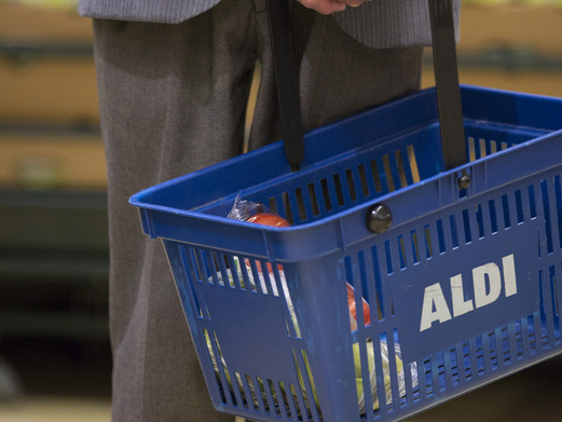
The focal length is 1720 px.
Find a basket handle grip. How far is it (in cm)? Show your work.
Position in the image: (438, 58)
Endpoints: (274, 67), (455, 54)
Span in pixels = sqrt((455 - 274)**2 + (67 - 54)**2) = 181 px
True span ~ 23.0 cm
Depth = focal length * true span / span in pixels = 1720 * 23.0 / 181 = 218.6 cm
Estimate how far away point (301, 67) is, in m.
2.397
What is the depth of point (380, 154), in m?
2.509
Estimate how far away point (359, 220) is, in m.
2.063
